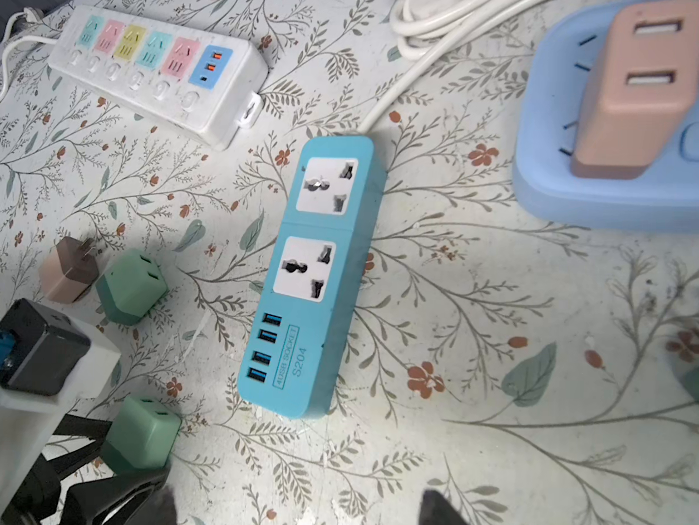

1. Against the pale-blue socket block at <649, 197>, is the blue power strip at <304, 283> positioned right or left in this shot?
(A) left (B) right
A
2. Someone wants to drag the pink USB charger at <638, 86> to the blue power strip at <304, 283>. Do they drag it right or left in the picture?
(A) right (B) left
B
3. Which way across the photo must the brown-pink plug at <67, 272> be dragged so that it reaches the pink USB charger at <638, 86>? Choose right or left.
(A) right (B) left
A
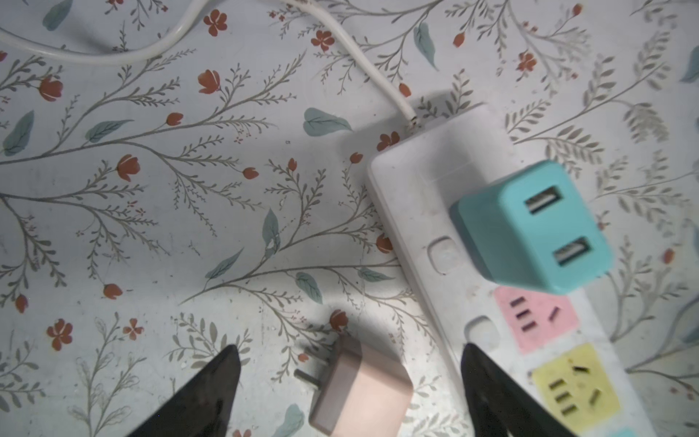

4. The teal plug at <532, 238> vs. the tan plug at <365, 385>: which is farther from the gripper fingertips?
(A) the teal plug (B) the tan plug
A
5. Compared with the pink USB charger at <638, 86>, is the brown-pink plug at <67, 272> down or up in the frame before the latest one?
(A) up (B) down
B
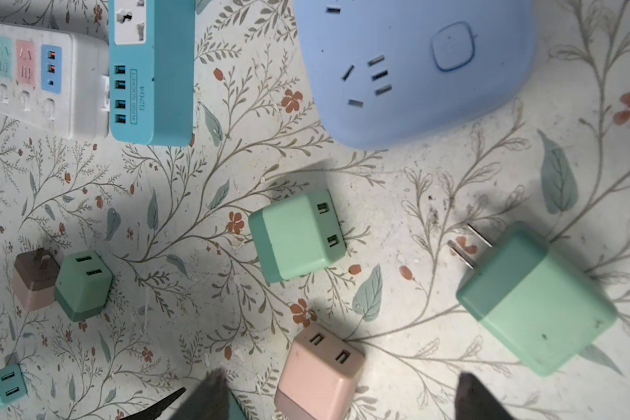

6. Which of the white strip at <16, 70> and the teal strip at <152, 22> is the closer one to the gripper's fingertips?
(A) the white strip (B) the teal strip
B
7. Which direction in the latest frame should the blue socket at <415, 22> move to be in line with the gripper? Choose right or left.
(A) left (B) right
A
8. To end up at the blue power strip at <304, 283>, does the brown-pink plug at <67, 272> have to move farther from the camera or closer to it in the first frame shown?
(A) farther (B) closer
B
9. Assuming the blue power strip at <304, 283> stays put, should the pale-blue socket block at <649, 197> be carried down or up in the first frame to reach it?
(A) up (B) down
B
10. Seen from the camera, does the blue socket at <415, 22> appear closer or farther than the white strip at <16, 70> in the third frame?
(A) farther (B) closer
B
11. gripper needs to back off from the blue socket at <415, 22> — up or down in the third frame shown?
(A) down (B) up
A
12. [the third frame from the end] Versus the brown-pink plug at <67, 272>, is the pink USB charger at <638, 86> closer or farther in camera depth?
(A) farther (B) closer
B
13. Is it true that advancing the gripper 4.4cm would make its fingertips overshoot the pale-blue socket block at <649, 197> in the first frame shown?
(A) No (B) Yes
A
